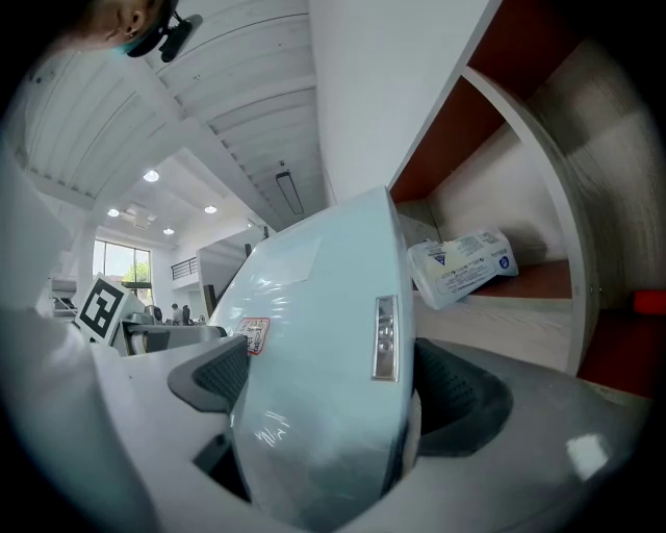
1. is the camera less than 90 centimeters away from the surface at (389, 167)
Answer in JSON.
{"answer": true}
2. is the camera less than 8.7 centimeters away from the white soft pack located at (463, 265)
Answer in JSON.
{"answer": false}
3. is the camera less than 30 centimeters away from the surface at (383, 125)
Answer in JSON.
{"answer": false}
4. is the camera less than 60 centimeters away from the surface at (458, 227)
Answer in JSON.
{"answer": true}
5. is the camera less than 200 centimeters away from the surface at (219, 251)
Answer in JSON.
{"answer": false}
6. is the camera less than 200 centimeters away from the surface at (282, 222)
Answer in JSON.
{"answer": false}
